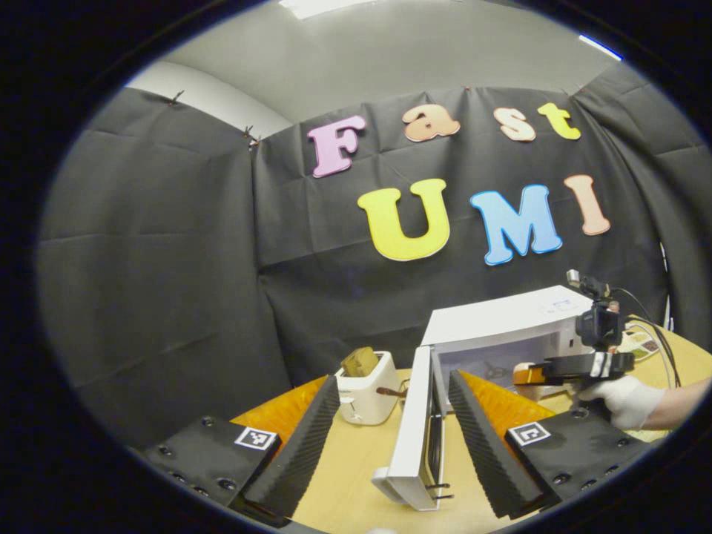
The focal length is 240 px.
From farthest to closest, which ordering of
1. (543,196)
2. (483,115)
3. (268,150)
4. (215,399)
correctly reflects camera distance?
1. (268,150)
2. (483,115)
3. (543,196)
4. (215,399)

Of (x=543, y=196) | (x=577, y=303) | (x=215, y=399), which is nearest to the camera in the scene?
(x=577, y=303)

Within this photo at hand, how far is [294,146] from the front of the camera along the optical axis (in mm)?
1078

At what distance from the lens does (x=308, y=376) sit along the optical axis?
0.949m

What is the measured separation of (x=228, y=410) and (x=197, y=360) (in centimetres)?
23.4

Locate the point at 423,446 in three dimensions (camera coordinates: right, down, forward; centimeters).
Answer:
(6.6, 23.1, 18.7)

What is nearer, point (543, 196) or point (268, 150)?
point (543, 196)

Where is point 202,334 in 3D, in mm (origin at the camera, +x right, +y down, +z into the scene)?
(-532, 250, 658)

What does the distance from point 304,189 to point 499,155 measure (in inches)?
35.71

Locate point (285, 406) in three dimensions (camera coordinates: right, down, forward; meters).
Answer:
(-0.039, 0.080, 0.099)

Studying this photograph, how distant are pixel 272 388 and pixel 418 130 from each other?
1449 millimetres

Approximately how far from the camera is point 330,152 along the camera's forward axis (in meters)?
1.031

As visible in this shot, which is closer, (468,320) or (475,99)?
(468,320)

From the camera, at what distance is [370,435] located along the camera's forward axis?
483mm

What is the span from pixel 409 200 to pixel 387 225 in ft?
0.498

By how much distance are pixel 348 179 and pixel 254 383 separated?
1.036 m

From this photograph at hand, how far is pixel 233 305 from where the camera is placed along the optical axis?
801 millimetres

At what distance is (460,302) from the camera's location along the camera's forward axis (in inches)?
32.47

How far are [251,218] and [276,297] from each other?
0.412 metres

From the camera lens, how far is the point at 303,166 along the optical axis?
1.046 metres

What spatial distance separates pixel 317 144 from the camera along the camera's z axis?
1055 mm

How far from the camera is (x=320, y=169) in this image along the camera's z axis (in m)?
1.025

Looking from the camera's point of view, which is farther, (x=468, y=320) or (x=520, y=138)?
(x=520, y=138)
